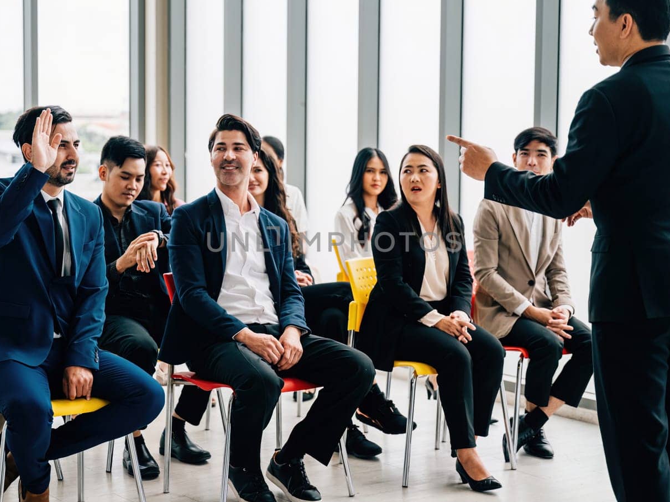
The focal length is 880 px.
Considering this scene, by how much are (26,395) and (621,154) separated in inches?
76.6

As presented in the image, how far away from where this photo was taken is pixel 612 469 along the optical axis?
2.32m

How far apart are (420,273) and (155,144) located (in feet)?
15.8

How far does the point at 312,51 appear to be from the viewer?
22.4 feet

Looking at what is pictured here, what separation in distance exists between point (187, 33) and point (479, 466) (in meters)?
5.75

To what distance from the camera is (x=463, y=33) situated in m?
5.53

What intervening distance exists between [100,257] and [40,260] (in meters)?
0.28

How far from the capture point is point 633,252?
2.24m

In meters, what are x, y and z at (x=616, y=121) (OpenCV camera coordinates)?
(0.71, -0.33, 2.21)

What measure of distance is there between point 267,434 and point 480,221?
1.55m

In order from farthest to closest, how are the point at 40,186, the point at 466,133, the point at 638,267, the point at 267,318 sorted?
the point at 466,133, the point at 267,318, the point at 40,186, the point at 638,267

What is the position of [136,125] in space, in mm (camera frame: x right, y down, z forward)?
(-1858, -1178, 8182)

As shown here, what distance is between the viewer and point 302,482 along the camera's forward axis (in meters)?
3.45

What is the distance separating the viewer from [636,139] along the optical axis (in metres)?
2.22

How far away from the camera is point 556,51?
194 inches

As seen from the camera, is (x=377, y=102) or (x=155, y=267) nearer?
(x=155, y=267)

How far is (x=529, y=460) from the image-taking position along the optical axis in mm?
4094

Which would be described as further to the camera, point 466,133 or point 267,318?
point 466,133

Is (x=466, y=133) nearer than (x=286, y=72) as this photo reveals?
Yes

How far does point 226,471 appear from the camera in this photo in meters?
3.31

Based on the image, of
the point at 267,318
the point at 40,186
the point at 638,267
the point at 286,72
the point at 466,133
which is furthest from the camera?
the point at 286,72

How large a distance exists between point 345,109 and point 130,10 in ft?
9.30

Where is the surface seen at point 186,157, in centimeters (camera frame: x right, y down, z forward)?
(-139, -88, 819)
